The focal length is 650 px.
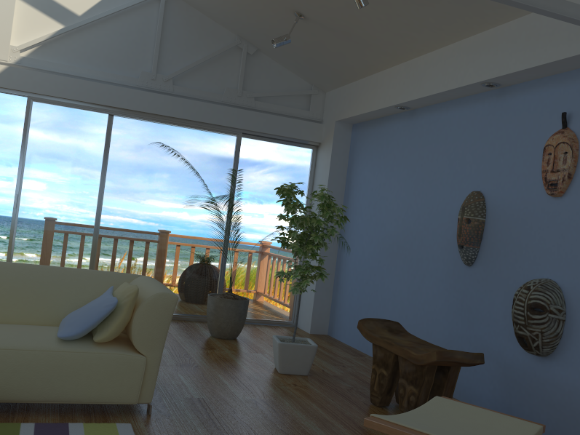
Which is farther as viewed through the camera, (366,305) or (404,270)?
(366,305)

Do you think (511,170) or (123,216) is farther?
(123,216)

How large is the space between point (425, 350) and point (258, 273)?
3.30 meters

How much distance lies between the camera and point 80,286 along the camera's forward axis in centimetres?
385

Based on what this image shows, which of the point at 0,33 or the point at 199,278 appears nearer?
the point at 0,33

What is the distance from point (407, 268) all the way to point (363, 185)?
1220 millimetres

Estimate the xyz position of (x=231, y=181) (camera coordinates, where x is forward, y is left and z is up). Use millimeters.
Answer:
(6102, 556, 340)

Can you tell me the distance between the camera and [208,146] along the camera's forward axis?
6.57 metres

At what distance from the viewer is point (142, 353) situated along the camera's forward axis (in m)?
3.35

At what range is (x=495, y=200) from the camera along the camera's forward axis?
4385mm

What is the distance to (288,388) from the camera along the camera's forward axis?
429 centimetres

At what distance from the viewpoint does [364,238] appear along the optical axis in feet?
20.2

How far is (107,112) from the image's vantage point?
20.4ft

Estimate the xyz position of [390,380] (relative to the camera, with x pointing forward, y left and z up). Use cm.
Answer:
(401, -62, -101)

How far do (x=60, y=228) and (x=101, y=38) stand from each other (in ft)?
6.09

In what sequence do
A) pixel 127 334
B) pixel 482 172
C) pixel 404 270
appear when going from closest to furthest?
pixel 127 334 < pixel 482 172 < pixel 404 270

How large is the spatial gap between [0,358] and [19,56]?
3.73 metres

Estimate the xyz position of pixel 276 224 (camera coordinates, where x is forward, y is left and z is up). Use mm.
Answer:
(6896, 147, -74)

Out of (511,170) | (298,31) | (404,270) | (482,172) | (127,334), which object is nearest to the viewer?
(127,334)

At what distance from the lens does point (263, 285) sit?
6.87 m

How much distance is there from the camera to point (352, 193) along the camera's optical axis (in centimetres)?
652

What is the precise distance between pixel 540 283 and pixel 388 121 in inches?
102

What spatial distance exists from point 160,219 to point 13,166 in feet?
22.5
